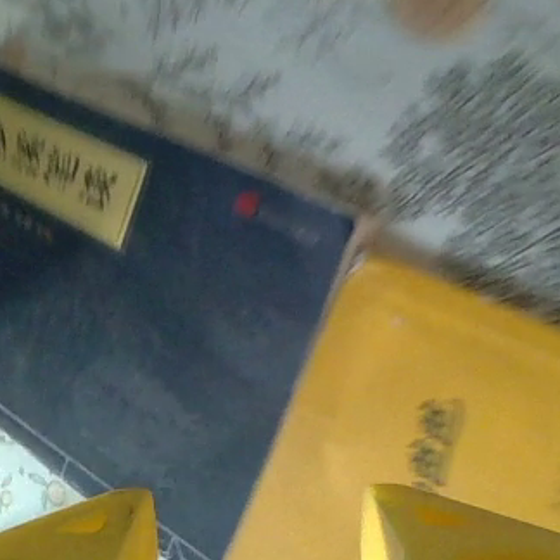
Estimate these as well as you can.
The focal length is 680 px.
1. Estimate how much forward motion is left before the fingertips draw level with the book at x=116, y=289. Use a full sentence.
The book at x=116, y=289 lies ahead of the gripper tips, along the gripper axis, by 13.8 centimeters.
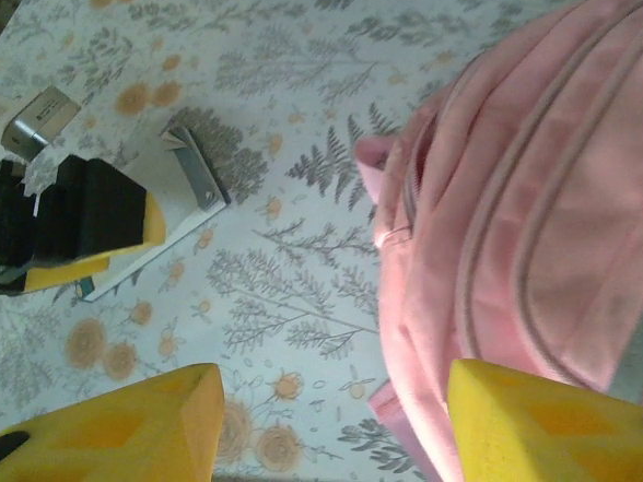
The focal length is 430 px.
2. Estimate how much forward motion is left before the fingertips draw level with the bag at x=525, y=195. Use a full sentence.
The bag at x=525, y=195 lies ahead of the gripper tips, along the gripper axis, by 10.5 centimeters.
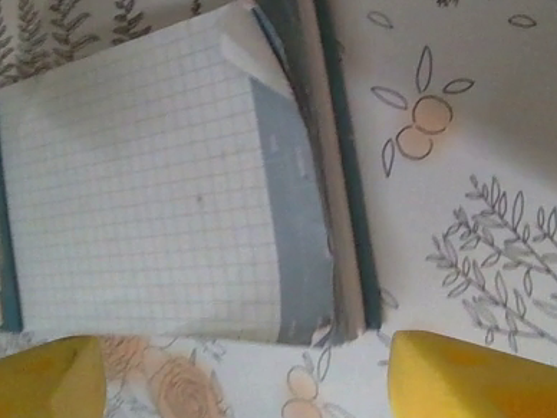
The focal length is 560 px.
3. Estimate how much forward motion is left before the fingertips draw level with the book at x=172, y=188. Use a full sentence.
The book at x=172, y=188 lies ahead of the gripper tips, along the gripper axis, by 7.5 centimeters.
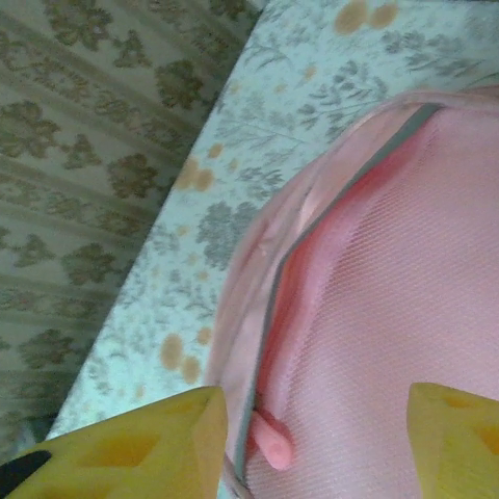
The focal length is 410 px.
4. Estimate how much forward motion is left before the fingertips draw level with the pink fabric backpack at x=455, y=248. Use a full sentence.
The pink fabric backpack at x=455, y=248 lies ahead of the gripper tips, along the gripper axis, by 8.9 centimeters.
